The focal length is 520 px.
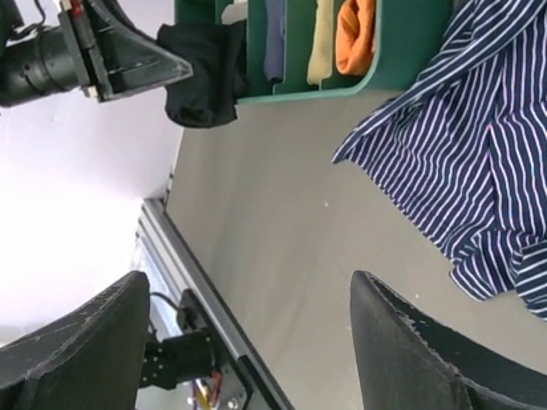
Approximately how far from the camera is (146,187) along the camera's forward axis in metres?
0.888

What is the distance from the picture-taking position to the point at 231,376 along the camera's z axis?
0.668 m

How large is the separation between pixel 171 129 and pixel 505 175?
59.4 centimetres

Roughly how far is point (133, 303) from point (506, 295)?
1.011 ft

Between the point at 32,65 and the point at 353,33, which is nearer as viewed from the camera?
the point at 353,33

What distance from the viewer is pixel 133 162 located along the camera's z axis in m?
0.845

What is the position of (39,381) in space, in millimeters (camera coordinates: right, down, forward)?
(-33, 25, 73)

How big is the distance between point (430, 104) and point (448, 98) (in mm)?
12

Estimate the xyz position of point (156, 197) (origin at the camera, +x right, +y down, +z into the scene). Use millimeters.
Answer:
(-205, -14, 904)

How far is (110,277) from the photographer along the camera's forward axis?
38.19 inches

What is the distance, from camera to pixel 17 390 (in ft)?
0.222

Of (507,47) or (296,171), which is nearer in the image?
(507,47)

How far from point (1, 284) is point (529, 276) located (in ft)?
2.678

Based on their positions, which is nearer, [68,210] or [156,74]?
[156,74]

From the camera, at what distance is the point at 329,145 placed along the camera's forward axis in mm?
501

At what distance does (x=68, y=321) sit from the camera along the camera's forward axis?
0.331 ft

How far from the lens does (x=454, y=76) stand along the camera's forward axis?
35.4 cm

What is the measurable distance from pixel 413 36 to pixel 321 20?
0.099 meters

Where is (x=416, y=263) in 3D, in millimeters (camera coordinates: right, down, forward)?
(115, 47, 422)

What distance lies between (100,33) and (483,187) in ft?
1.167

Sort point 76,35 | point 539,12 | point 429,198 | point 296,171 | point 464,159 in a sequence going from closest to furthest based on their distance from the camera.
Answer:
1. point 539,12
2. point 464,159
3. point 429,198
4. point 76,35
5. point 296,171

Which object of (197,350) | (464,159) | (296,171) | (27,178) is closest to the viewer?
(464,159)

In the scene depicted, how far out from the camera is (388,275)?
0.450m
